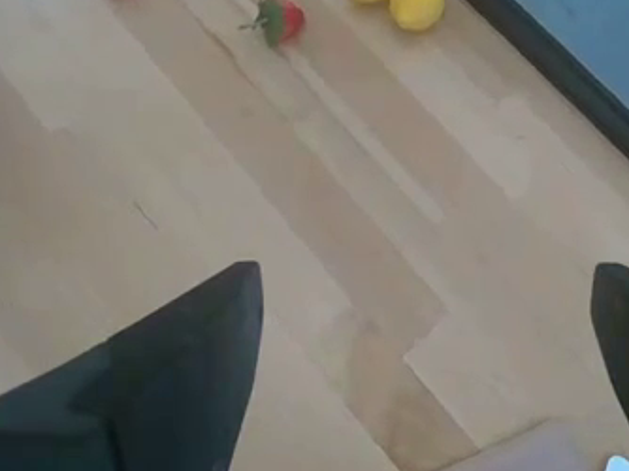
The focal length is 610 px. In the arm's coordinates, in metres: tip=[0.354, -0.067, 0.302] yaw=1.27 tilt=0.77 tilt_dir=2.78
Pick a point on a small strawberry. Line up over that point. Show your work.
Small strawberry: at (281, 16)
Where the gripper would land: (374, 412)
Gap right in the picture: about -0.076 m
Gap up in the picture: about 0.289 m
Picture right, in the arm's axes = (cos(yaw), sin(yaw)) = (cos(1.27), sin(1.27)) = (0.296, 0.955)
Picture up, in the arm's axes = (-sin(yaw), cos(yaw)) = (-0.955, 0.296)
Move = gap right * picture right + gap up * picture up = -0.076 * (0.296, 0.955) + 0.289 * (-0.955, 0.296) = (-0.298, 0.013) m
Target = tip + move = (0.354, -0.067) + (-0.298, 0.013) = (0.056, -0.054) m
Length of the move = sqrt((-0.298)^2 + 0.013^2) = 0.298 m
Lined up already (within 0.02 m)? 0.298 >= 0.02, so no
